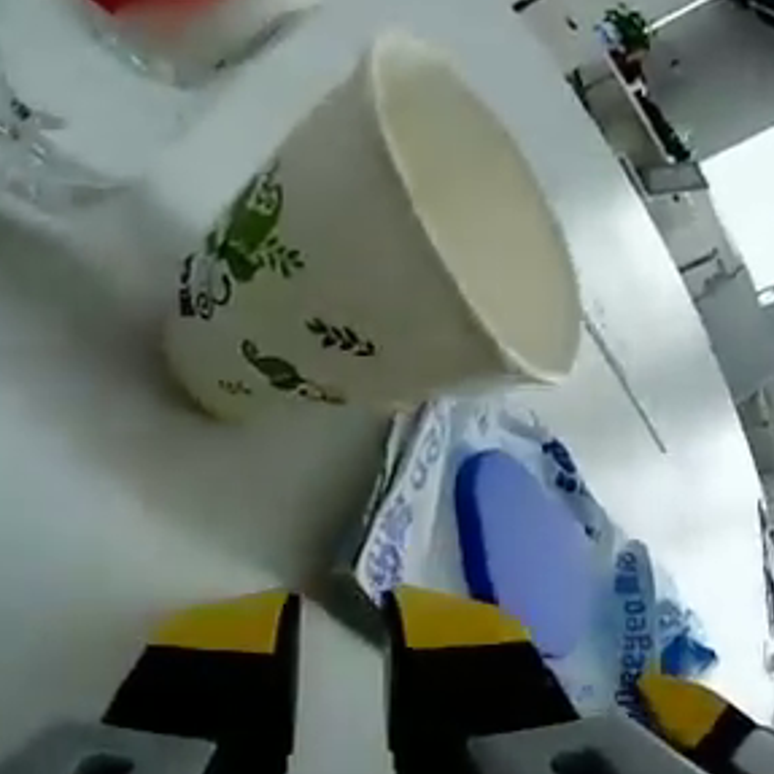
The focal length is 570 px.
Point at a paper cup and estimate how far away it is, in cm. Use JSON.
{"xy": [389, 265], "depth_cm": 8.3}
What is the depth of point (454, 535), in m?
0.181
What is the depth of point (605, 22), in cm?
274.6
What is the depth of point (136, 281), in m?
0.136
